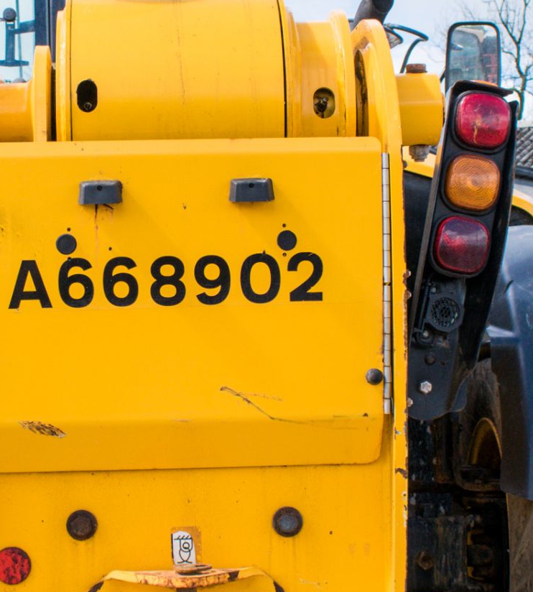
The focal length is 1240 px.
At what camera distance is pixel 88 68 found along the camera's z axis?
2.79 meters

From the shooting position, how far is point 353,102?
113 inches

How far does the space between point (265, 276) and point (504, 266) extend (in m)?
0.88

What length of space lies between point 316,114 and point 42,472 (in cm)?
102

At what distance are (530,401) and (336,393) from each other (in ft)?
1.72

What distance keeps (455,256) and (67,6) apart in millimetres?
1083

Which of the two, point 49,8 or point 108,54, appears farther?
point 49,8

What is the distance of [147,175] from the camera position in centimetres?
261

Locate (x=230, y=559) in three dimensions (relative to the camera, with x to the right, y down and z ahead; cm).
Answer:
(-8, 58, 274)

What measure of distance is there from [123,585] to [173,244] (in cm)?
75

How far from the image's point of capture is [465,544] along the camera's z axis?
10.6 feet

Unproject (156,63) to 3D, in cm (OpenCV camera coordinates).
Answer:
(-25, -53, 281)

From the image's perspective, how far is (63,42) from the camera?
2.84 m

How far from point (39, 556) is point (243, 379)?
1.97 ft

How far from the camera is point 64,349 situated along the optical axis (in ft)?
8.52

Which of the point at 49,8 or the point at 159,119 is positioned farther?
the point at 49,8

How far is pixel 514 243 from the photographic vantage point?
342cm

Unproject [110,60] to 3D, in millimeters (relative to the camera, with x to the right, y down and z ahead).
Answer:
(-355, -538, 2803)

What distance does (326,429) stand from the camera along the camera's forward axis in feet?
8.75

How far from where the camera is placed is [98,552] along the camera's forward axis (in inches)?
107

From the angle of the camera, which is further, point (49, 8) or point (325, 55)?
point (49, 8)
